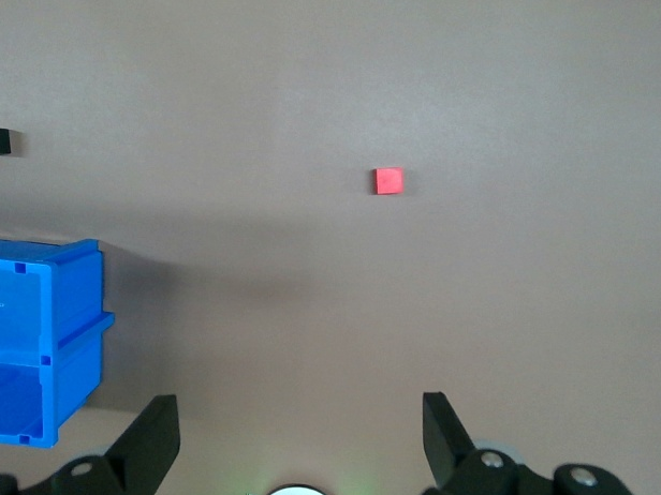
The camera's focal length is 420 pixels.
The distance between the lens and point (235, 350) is 65.6 centimetres.
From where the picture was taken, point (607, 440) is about 66.4 centimetres away.
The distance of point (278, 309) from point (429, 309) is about 23.2 centimetres.
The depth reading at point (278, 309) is 64.1 centimetres.
